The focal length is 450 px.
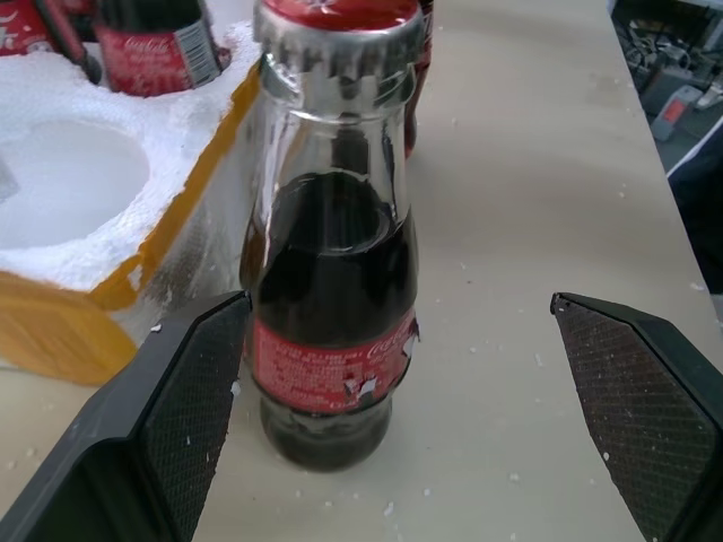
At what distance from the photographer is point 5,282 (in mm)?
133

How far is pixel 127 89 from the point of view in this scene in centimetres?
19.6

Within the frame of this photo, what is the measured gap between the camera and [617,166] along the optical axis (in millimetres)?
351

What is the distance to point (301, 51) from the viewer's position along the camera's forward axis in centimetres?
8.6

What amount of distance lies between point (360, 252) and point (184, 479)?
0.07 meters

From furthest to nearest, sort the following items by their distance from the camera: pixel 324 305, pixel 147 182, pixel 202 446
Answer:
1. pixel 147 182
2. pixel 324 305
3. pixel 202 446

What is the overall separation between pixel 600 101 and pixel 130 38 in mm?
400

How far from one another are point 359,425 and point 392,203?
0.10 meters

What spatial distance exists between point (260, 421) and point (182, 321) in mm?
140

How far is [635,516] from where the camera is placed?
0.239 feet

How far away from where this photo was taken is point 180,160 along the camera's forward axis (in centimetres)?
17.4

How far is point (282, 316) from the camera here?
0.417ft

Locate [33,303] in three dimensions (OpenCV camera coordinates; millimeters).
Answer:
(-105, 10, 141)

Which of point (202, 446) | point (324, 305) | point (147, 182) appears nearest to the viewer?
point (202, 446)

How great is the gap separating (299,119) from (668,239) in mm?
305

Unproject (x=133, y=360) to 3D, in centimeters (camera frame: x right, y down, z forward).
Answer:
(-3.5, 1.4, 6.8)

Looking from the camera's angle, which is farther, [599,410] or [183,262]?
[183,262]

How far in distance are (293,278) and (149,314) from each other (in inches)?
2.72

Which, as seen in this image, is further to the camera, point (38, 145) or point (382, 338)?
point (38, 145)

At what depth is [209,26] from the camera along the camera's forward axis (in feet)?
0.67

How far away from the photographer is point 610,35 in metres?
0.51

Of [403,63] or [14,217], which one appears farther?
[14,217]

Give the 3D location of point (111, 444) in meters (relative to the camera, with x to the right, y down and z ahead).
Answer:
(-0.032, 0.022, 0.056)
